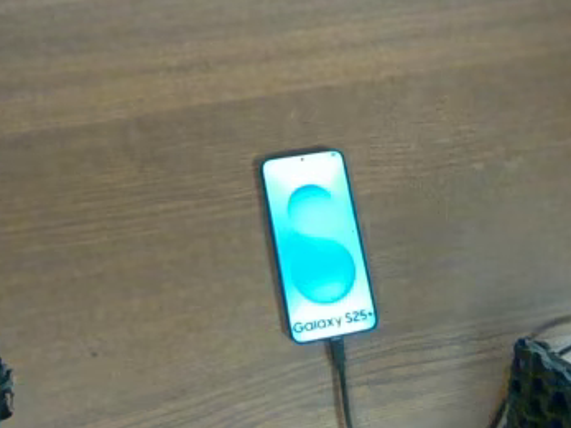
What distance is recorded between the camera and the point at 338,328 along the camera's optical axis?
17.91 inches

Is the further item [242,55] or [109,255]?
[242,55]

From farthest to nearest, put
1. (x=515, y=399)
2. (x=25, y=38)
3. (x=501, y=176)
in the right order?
(x=501, y=176)
(x=25, y=38)
(x=515, y=399)

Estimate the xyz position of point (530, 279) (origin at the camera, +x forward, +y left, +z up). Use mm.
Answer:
(500, -224, -59)

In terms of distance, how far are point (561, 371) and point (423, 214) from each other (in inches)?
16.37

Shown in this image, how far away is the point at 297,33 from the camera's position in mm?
501

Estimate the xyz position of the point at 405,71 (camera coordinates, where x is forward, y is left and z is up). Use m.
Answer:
(0.515, -0.116, 0.138)

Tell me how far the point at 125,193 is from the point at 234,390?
185mm

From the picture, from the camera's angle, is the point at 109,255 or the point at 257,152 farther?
the point at 257,152

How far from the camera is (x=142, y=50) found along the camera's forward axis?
18.60 inches

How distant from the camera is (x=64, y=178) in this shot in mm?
442

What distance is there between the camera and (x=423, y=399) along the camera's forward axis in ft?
1.521

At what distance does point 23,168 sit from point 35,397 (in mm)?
183

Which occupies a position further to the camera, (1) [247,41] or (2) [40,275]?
(1) [247,41]

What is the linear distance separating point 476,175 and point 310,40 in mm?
202

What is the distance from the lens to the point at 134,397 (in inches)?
16.65

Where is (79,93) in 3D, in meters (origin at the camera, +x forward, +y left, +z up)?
(0.456, 0.180, 0.106)

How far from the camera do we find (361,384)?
1.497 feet

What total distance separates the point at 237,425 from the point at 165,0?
1.240ft

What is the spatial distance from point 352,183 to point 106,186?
216 millimetres

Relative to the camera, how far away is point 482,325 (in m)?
0.484

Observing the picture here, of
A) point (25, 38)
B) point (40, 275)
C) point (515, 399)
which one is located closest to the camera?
point (515, 399)

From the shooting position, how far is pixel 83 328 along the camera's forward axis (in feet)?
1.394
